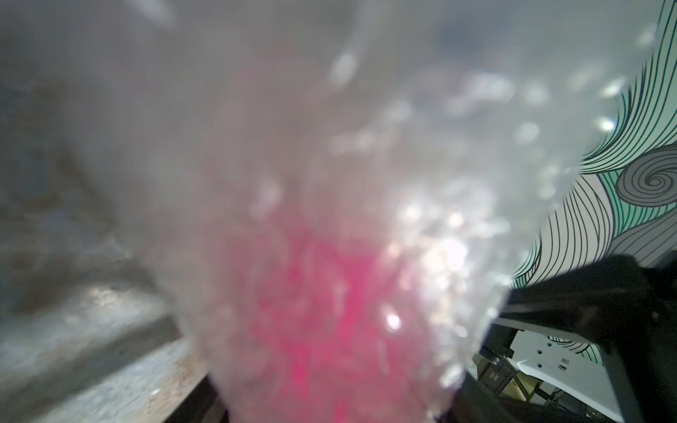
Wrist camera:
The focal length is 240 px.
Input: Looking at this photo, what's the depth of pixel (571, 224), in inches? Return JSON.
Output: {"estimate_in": 20.7}
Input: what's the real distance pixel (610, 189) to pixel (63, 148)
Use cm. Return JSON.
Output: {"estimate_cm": 74.4}
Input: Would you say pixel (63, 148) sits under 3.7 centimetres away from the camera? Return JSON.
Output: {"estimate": false}
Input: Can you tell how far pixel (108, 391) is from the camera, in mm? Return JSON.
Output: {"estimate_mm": 77}
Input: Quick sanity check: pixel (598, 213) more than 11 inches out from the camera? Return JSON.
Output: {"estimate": true}
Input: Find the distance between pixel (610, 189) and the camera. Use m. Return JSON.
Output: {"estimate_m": 0.474}
